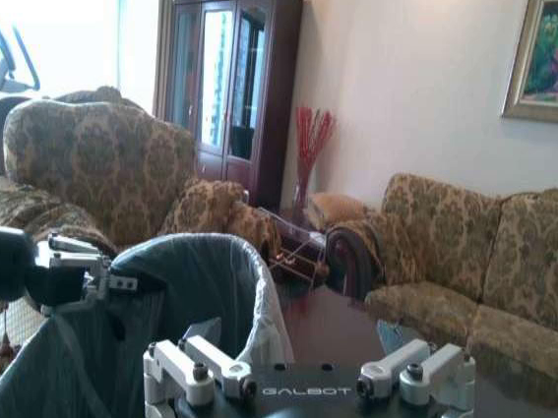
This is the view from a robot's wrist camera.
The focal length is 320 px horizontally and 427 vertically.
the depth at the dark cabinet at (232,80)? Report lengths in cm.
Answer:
Roughly 321.7 cm from the viewpoint.
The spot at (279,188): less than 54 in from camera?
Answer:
nope
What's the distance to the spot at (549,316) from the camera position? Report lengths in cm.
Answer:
180.5 cm, roughly.
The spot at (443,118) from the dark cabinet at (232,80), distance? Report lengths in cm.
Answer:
Approximately 192.9 cm.
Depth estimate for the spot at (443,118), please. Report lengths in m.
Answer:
2.471 m from the camera.
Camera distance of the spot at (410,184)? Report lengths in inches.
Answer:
It's roughly 92.3 in from the lens.
